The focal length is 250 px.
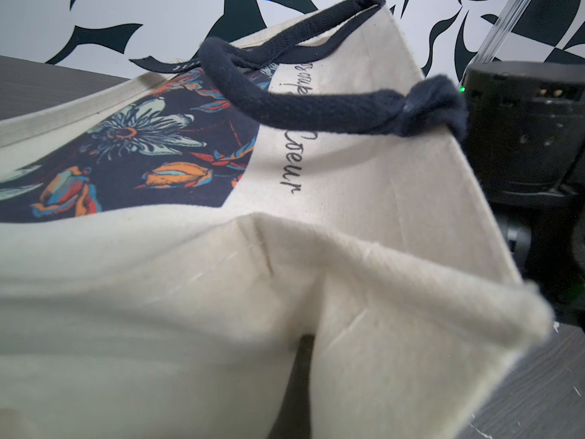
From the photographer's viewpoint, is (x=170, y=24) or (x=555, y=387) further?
(x=170, y=24)

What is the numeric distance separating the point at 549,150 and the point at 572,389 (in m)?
0.337

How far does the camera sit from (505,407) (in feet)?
0.738

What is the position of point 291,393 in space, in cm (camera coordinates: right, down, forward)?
(0.0, 5.1, 8.0)

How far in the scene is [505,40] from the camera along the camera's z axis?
0.611 metres

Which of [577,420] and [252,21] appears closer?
[577,420]

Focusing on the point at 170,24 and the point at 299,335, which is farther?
the point at 170,24

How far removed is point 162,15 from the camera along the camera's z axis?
0.434 meters

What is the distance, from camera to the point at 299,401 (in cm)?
7.6

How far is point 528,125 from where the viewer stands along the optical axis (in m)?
0.089

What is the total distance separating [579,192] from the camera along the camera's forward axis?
3.96 inches

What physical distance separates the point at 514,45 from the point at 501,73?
818 millimetres

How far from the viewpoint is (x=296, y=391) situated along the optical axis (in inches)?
3.08

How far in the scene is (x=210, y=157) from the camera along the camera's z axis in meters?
0.114

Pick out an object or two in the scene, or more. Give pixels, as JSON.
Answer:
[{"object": "canvas bag", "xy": [182, 304]}]

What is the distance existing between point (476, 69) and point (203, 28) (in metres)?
0.515

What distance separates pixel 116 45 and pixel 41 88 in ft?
0.473

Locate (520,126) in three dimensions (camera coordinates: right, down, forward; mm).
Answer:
(93, -35, 91)
